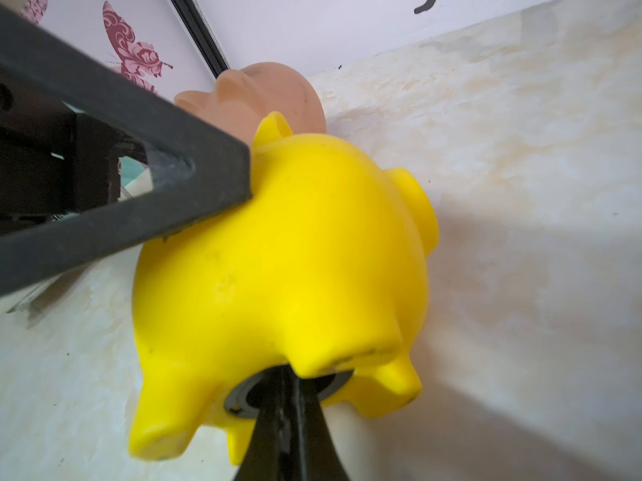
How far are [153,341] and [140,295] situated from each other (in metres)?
0.012

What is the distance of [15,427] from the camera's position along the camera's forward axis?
19.8 cm

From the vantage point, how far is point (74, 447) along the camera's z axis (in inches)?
6.48

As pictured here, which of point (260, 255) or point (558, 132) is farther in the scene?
point (558, 132)

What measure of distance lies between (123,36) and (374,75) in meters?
0.505

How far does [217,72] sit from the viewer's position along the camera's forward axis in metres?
0.630

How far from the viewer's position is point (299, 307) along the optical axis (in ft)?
0.207

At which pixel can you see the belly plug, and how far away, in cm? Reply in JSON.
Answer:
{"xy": [244, 396], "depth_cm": 8.0}

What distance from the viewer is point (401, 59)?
1.216 ft

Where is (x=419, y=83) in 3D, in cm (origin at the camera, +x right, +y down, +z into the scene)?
(10.5, -16.0, 30.4)

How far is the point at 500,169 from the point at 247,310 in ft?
0.607

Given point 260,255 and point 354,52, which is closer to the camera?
point 260,255

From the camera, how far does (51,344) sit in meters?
0.258

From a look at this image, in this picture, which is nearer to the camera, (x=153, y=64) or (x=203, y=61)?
(x=153, y=64)

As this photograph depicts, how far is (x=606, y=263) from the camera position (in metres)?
0.128

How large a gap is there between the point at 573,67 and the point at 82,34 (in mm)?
699

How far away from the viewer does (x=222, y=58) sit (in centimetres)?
62.3

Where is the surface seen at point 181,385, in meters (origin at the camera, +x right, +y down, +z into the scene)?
(-0.034, 0.033, 0.063)
